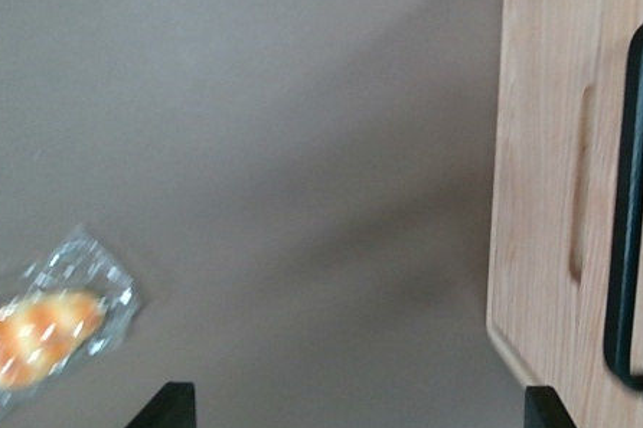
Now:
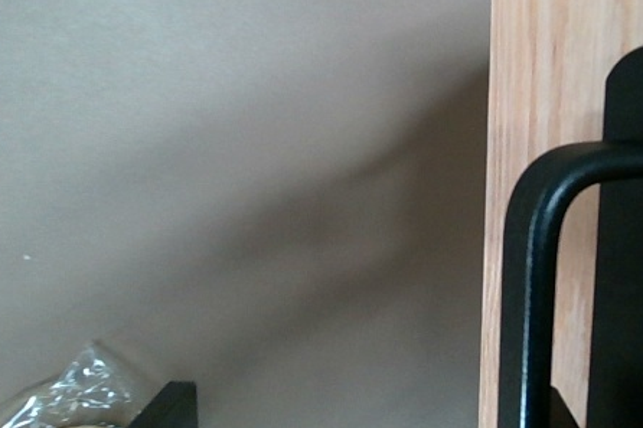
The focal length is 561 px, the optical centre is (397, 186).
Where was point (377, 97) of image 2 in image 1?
[308, 42]
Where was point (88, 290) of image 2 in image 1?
[79, 183]
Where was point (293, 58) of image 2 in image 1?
[239, 9]
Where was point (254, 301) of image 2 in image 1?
[208, 205]
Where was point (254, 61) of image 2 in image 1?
[208, 10]
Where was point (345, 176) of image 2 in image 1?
[282, 107]
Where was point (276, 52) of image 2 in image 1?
[225, 4]
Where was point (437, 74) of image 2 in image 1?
[360, 25]
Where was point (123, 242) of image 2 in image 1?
[106, 148]
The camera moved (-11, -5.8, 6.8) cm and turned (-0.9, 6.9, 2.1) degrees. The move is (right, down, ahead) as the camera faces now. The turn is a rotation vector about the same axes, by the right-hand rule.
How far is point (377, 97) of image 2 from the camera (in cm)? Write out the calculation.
Match in image 1: (308, 42)
Lens distortion: small
Corrected for the turn = (308, 42) rotated by (0.9, -6.9, -2.1) degrees = (231, 33)
Disparity in x = 231 - 377 = -146 px
Pixels from centre = 231 - 397 = -166 px
Depth = (focal length * move right - pixels from centre * move ahead) / disparity = (561 * (-11) - (-166) * 6.8) / (-146) = (-6171 - (-1128.8)) / (-146) = -5042.2 / (-146) = 34.5 cm
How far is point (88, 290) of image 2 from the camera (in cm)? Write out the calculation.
Match in image 1: (79, 183)
Lens distortion: small
Corrected for the turn = (79, 183) rotated by (0.9, -6.9, -2.1) degrees = (-17, 187)
Disparity in x = -17 - 88 = -105 px
Pixels from centre = -17 - 397 = -414 px
Depth = (focal length * move right - pixels from centre * move ahead) / disparity = (561 * (-11) - (-414) * 6.8) / (-105) = (-6171 - (-2815.2)) / (-105) = -3355.8 / (-105) = 32.0 cm
